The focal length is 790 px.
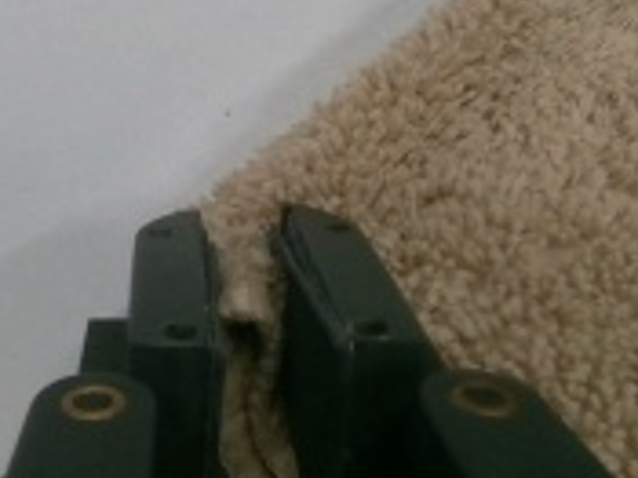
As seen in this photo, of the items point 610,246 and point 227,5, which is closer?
point 610,246

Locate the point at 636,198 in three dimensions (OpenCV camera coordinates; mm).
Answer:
(40, -5, 111)

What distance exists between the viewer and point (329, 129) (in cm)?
10.5

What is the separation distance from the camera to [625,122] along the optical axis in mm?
118

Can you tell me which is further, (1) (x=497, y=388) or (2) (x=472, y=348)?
(2) (x=472, y=348)

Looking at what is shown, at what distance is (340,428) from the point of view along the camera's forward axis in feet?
0.241

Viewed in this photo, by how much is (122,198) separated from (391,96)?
0.042m

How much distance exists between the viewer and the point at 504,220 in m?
0.105

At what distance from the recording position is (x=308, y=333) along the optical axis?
0.082m

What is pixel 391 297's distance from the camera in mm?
79

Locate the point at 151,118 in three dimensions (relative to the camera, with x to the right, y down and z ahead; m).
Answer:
(-0.027, -0.019, 0.126)

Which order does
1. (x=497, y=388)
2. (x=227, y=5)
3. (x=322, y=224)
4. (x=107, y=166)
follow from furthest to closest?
(x=227, y=5) > (x=107, y=166) > (x=322, y=224) > (x=497, y=388)

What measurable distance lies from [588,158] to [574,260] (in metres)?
0.016

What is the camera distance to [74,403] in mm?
63

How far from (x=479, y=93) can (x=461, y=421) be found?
60mm

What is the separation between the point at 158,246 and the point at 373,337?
0.095 ft

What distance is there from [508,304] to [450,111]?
0.090 feet

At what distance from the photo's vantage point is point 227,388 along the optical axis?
0.090 metres

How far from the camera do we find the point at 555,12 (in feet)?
0.416

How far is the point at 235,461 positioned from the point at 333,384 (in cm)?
2.1

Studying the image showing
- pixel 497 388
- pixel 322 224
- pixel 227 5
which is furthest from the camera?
pixel 227 5

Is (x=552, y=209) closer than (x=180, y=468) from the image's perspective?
No

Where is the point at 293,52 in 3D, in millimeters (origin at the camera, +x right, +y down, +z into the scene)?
(-5, -32, 140)
